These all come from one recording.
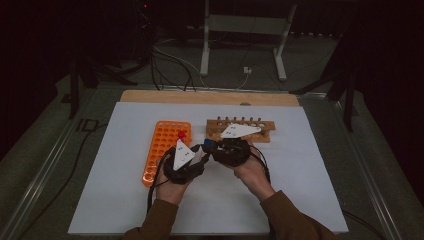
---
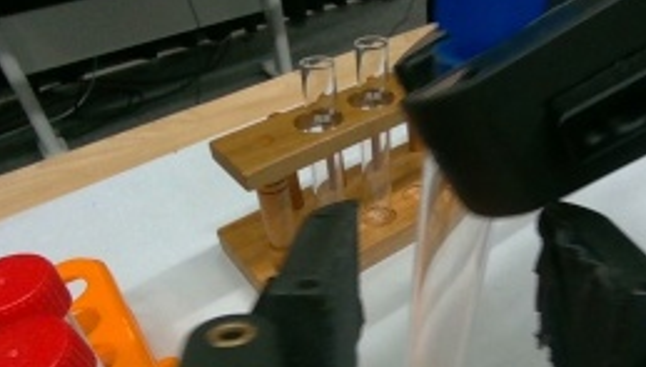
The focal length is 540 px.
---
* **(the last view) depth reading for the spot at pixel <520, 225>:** 30.1 cm.
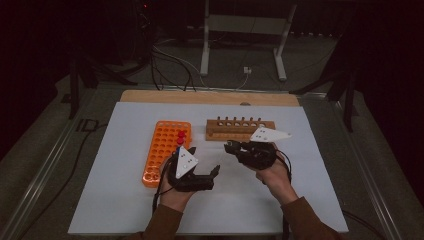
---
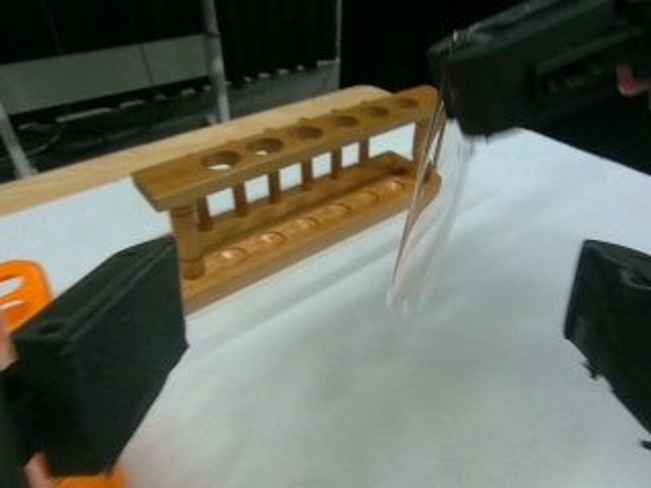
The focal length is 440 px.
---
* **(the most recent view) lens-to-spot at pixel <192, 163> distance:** 24.8 cm.
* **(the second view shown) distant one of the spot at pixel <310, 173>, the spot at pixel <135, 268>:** The spot at pixel <310, 173>.
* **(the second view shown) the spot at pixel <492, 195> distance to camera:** 7.5 cm.
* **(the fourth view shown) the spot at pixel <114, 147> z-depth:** 180.1 cm.
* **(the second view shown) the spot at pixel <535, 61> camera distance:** 6.7 cm.
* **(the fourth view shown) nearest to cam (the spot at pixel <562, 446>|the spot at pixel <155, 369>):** The spot at pixel <155, 369>.
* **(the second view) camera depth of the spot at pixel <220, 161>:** 24.1 cm.
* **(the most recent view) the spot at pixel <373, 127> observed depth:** 29.8 cm.
